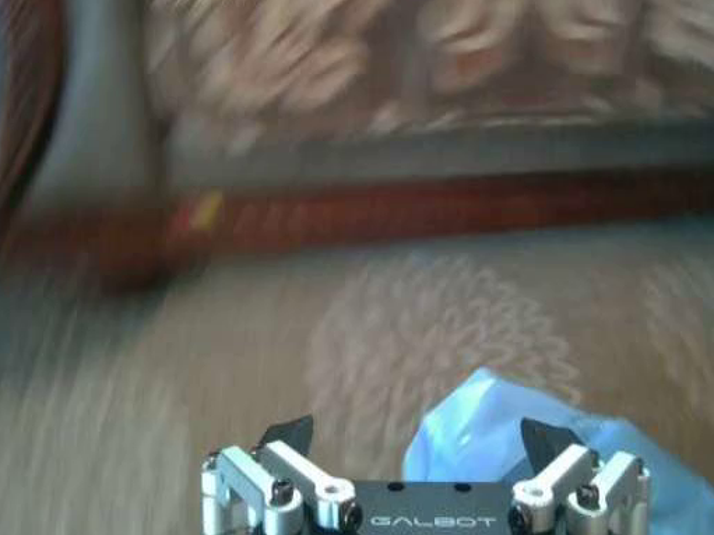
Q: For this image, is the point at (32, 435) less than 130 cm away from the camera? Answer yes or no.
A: Yes
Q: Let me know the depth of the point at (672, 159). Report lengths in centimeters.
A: 79.4 cm
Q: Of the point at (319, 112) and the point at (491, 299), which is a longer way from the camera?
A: The point at (491, 299)
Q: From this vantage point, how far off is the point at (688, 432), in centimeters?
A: 65.0 cm
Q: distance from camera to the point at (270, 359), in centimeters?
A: 72.8 cm
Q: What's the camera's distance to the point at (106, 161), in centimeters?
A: 69.0 cm
